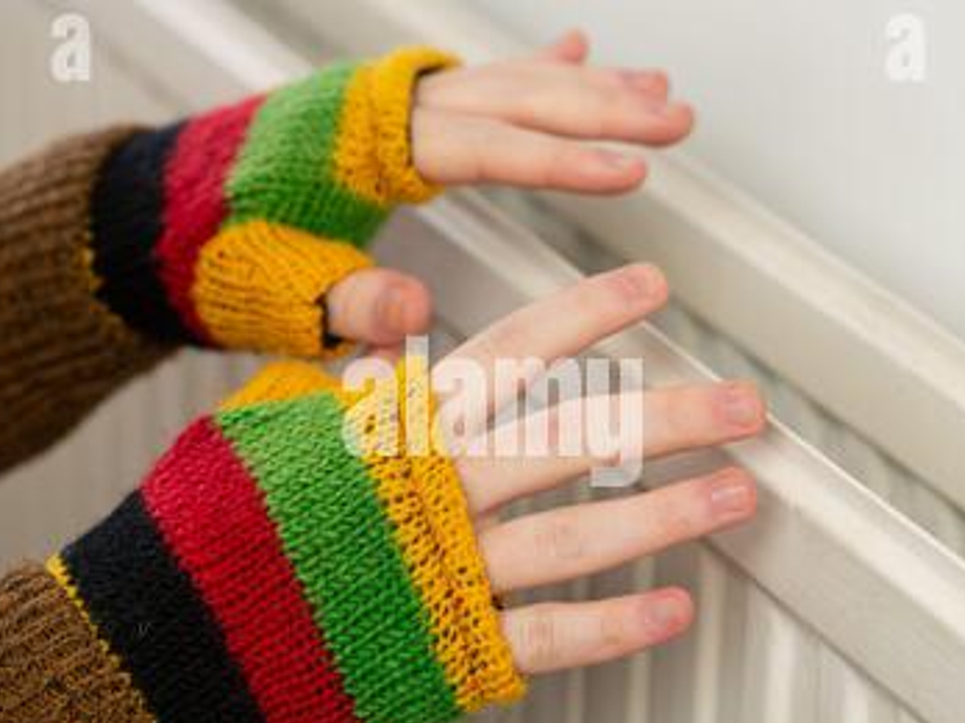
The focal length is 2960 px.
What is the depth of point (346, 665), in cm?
72.7
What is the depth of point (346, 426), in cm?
72.0
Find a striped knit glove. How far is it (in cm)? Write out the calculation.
Position in the image: (293, 588)
Endpoints: (143, 699), (454, 471)
Size in the image = √((454 - 143)² + (699 - 471)²) = 386 px
Real size ≈ 9.5 cm
Depth = focal length · real size / size in the image = 2960 · 9.5 / 386 = 72.8 cm
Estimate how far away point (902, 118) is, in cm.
74.9
